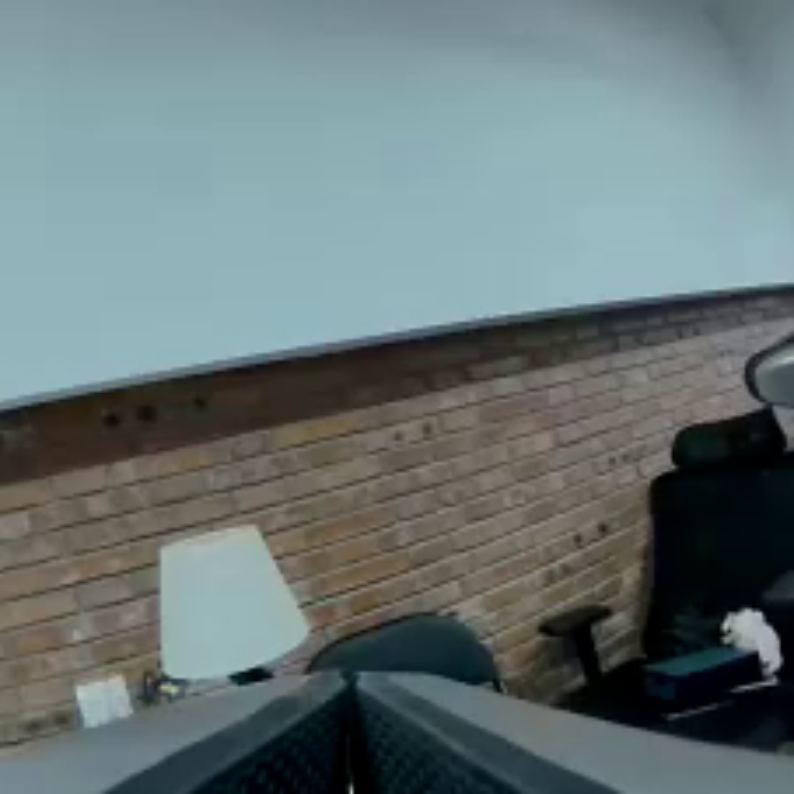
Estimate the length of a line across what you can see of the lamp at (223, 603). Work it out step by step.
Real span: about 18.3 cm
Endpoints: (162, 603), (295, 603)
Span in pixels = 295 - 162 = 133 px
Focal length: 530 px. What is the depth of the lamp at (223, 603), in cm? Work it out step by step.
Distance from the camera = focal length * real span / span in pixels = 530 * 18.3 / 133 = 72.9 cm
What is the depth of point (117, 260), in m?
0.987
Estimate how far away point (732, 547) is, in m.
1.234
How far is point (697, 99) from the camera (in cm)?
189.5
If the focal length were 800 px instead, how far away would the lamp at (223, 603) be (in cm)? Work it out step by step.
Distance from the camera = focal length * real span / span in pixels = 800 * 18.3 / 133 = 110.1 cm
